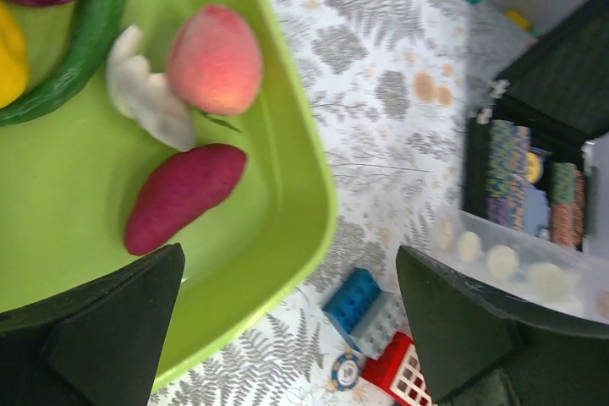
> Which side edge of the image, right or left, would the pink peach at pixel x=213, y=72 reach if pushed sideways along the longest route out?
right
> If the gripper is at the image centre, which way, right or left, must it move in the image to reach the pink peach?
left
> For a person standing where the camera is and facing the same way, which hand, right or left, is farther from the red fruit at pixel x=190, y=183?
right
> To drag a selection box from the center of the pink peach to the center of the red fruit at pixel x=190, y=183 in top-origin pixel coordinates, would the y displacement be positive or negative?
positive
